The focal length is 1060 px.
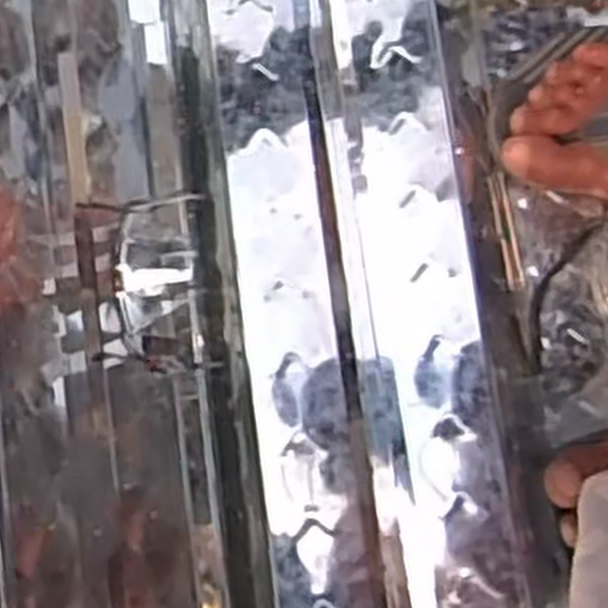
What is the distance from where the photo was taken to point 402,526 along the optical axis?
2.010 ft

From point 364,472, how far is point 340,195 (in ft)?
0.53

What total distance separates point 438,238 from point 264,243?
10.2 cm

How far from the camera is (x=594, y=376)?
65.3cm

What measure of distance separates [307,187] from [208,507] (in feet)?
0.65

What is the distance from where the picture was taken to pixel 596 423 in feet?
2.13

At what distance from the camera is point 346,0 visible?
25.44 inches

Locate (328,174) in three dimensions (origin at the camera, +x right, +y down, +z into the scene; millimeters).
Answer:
(15, -78, 633)

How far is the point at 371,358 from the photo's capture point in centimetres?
62.0

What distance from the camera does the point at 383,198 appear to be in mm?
626

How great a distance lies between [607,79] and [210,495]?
0.35 m

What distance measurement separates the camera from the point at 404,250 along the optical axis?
62.3 cm

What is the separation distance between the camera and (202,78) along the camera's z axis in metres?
0.66

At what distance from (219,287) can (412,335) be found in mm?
121

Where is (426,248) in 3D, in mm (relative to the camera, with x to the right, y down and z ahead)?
(72, -33, 621)

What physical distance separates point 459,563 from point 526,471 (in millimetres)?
73

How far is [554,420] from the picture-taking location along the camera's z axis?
2.135ft

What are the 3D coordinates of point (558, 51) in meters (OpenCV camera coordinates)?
(0.161, -0.160, 0.660)
